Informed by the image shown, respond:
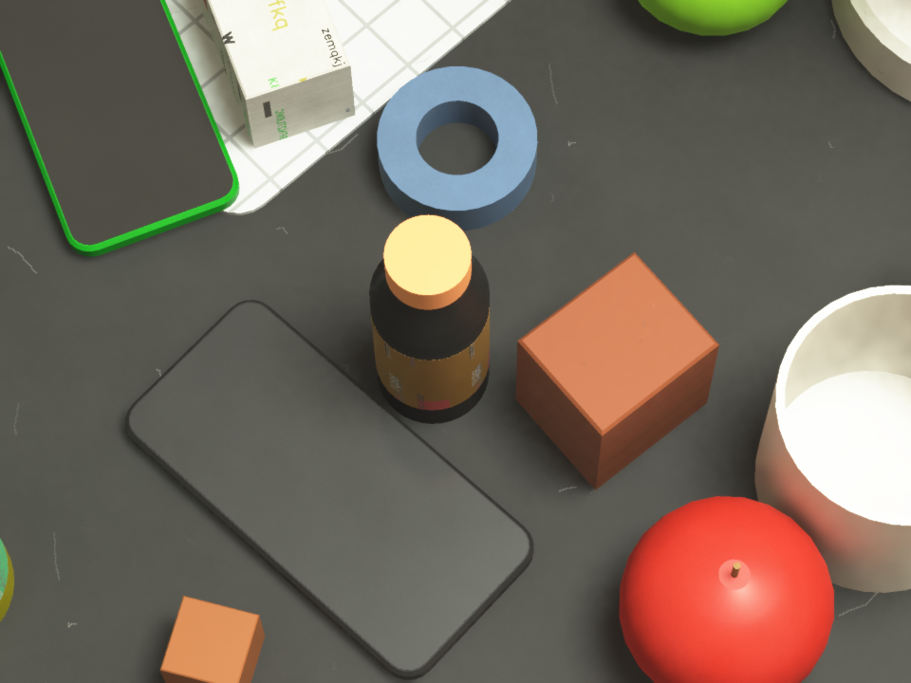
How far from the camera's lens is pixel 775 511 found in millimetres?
961

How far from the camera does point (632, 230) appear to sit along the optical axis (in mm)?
1060

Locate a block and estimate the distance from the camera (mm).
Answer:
(615, 370), 972 mm

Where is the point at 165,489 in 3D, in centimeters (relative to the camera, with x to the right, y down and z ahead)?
(-10.8, 5.5, 102.2)

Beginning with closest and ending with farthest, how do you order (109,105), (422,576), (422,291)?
(422,291)
(422,576)
(109,105)

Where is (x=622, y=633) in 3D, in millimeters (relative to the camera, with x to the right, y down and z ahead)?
(61, 107, 1000)

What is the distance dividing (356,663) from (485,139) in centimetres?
21.7

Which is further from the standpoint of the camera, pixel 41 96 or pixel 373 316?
pixel 41 96

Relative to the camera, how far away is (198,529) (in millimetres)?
1016

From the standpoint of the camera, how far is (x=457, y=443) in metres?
1.028

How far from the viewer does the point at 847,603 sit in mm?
1003

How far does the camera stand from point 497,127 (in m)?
1.056

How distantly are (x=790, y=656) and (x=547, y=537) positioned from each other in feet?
0.380

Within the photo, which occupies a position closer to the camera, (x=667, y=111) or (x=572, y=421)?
(x=572, y=421)

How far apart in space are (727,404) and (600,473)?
62mm

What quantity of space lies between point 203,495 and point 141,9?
206 millimetres

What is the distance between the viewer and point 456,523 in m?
1.007

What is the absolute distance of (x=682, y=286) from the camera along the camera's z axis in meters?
1.051
